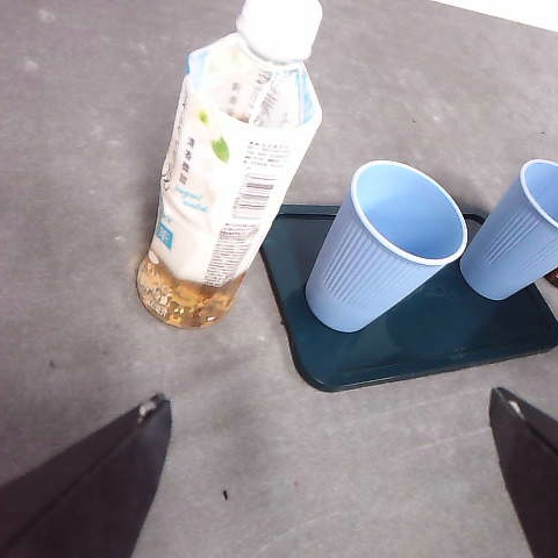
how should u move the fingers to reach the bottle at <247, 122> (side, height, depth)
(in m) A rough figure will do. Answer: left 0.04, then up 0.05, then forward 0.14
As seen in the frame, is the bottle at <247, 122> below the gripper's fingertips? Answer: no
